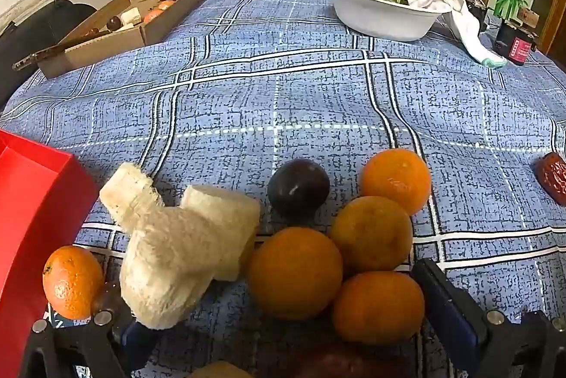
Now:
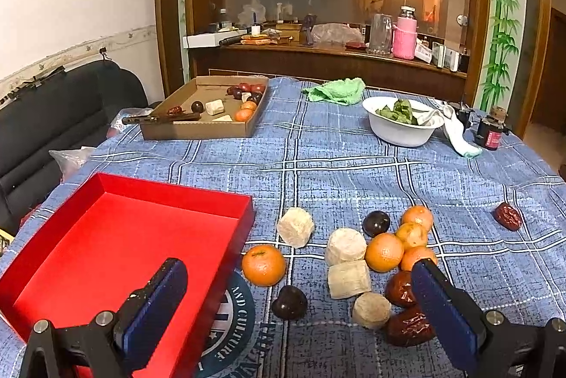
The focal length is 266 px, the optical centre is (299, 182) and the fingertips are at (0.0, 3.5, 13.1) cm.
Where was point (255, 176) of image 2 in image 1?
[121, 104]
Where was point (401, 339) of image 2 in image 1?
out of view
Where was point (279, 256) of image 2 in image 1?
[83, 269]
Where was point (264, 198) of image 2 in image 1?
[128, 140]
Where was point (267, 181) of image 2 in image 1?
[134, 110]
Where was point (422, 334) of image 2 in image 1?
out of view
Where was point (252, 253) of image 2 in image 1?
[43, 269]
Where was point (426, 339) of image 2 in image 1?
out of view
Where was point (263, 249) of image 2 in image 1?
[52, 262]
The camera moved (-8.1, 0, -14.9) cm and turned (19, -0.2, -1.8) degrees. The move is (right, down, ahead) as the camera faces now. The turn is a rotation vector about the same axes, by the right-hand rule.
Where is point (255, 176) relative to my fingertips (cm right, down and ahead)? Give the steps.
Match in image 1: (121, 104)
Lens distortion: too large to triangulate
Estimated depth: about 32.5 cm
Right of the camera = (x - centre x) * depth / focal length = (255 - 299) * 32.5 / 266 = -5.4 cm
Down from the camera = (y - centre y) * depth / focal length = (176 - 182) * 32.5 / 266 = -0.7 cm
Offset = (right, down, depth) - fingertips = (-5.4, -0.7, 32.5) - (0.0, 3.5, 13.1) = (-5.4, -4.2, 19.4) cm
Between the fingers? no
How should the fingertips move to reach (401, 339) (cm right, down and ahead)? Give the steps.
Match in image 1: out of view, so can't triangulate
Estimated depth: about 15.5 cm
Right of the camera: about 7.2 cm
Down from the camera: about 11.1 cm
Offset = (right, down, depth) - fingertips = (7.2, 11.1, 15.5) - (0.0, 3.5, 13.1) = (7.2, 7.6, 2.4) cm
Between the fingers? no
